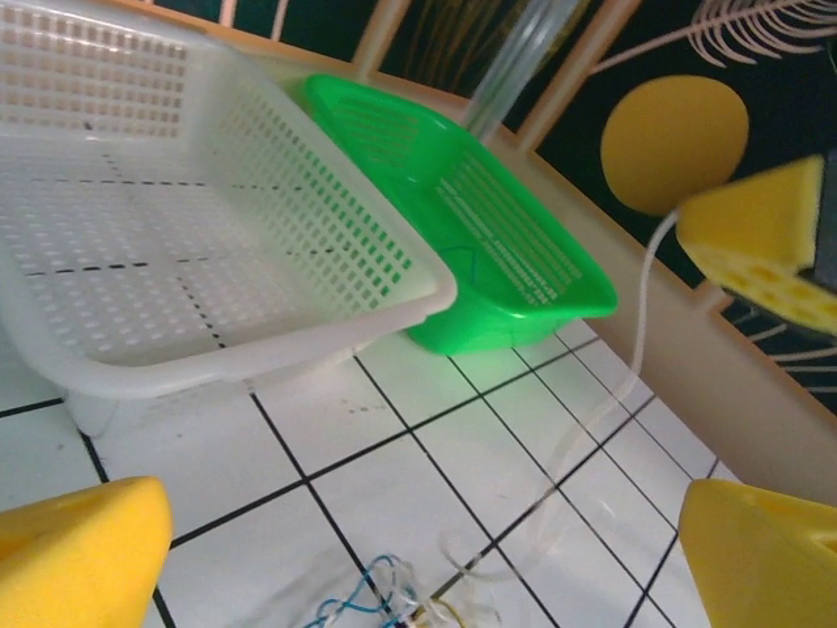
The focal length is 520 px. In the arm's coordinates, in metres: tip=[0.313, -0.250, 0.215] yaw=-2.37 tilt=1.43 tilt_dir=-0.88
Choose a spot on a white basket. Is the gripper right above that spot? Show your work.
White basket: at (192, 241)
Where the gripper would land: below the picture
Error right in the picture ~ -0.105 m
Error up in the picture ~ 0.315 m
Picture right, in the arm's axes = (cos(yaw), sin(yaw)) = (cos(-2.37), sin(-2.37)) = (-0.717, -0.697)
Picture up, in the arm's axes = (-sin(yaw), cos(yaw)) = (0.697, -0.717)
Move = error right * picture right + error up * picture up = -0.105 * (-0.717, -0.697) + 0.315 * (0.697, -0.717) = (0.295, -0.153) m
New position = tip + move = (0.313, -0.250) + (0.295, -0.153) = (0.608, -0.403) m
Distance to move = sqrt(0.295**2 + (-0.153)**2) = 0.332 m
Lined up (within 0.02 m)? 0.332 >= 0.02, so no
